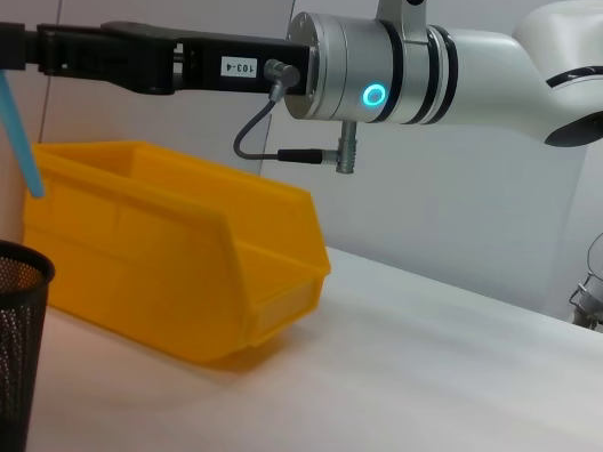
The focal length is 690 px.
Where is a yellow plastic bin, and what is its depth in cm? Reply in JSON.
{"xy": [194, 257], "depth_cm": 47.9}
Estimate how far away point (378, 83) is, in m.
0.422
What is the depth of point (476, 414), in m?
0.523
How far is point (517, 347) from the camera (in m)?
0.682
